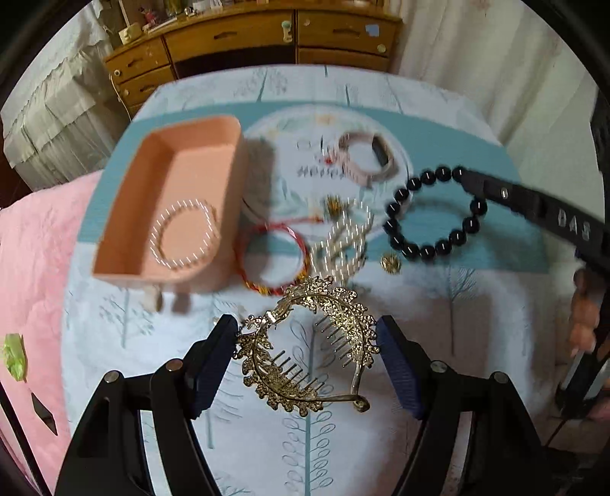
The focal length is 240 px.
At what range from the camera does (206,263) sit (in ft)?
0.485

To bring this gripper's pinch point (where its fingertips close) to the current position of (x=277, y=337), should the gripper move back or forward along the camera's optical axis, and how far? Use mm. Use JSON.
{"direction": "forward", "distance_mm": 48}

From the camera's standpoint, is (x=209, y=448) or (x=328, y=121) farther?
(x=328, y=121)

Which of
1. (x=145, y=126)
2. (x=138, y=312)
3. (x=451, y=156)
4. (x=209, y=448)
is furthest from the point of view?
(x=145, y=126)

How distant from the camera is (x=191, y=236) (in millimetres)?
205

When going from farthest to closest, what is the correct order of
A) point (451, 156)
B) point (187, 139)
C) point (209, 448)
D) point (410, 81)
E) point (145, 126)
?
point (410, 81)
point (145, 126)
point (451, 156)
point (187, 139)
point (209, 448)

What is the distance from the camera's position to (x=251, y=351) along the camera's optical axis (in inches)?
4.35

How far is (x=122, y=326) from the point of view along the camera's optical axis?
177mm

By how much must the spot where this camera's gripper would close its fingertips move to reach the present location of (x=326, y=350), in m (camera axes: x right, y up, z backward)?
(0.018, -0.037, -0.045)

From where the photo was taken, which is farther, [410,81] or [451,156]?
[410,81]

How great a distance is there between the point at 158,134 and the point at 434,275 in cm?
33.4

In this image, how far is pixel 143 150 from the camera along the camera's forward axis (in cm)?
20.1

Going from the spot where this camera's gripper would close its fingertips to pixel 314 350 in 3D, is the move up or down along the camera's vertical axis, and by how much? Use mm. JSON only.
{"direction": "down", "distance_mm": 37}

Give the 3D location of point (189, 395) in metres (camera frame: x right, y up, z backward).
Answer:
(-0.038, -0.046, -0.062)

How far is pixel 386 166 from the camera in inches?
8.35

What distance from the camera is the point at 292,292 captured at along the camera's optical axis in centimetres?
12.3

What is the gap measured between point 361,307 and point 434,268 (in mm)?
124

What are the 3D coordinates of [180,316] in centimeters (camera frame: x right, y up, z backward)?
(-10.9, -5.0, -18.3)

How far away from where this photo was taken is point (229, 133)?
0.221 metres

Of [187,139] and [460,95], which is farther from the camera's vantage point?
[460,95]

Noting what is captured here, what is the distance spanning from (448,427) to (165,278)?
17.4 centimetres

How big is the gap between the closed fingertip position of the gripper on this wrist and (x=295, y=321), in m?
0.055

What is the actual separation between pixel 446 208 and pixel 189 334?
0.285 m

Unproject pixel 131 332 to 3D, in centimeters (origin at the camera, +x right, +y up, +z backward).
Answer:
(-16.8, -7.2, -17.5)

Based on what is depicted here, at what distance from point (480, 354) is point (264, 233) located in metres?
0.243

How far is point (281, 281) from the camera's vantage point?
19.3 cm

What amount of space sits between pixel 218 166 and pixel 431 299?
254 mm
